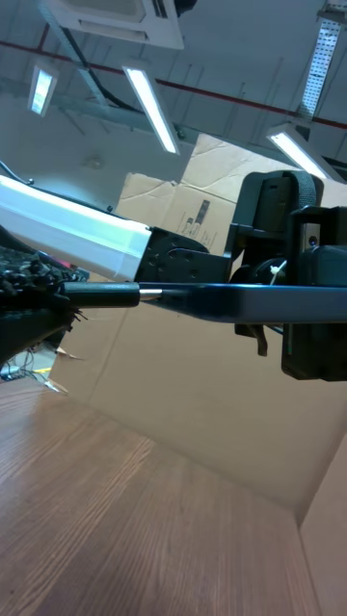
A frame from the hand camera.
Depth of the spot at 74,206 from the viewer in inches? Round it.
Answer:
Estimated at 11 inches.
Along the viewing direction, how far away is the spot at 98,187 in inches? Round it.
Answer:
Roughly 158 inches.
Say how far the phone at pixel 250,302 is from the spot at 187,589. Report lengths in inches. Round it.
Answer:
Estimated: 22 inches.
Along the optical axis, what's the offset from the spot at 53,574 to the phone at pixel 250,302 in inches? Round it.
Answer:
Something like -13 inches.
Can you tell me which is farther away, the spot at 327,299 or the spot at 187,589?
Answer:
The spot at 187,589 is more distant.
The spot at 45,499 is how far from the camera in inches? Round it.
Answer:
Maybe 20 inches.
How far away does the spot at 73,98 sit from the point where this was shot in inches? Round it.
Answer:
The spot at 73,98 sits about 161 inches away.
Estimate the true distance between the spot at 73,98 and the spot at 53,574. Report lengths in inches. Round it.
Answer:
Just about 195 inches.
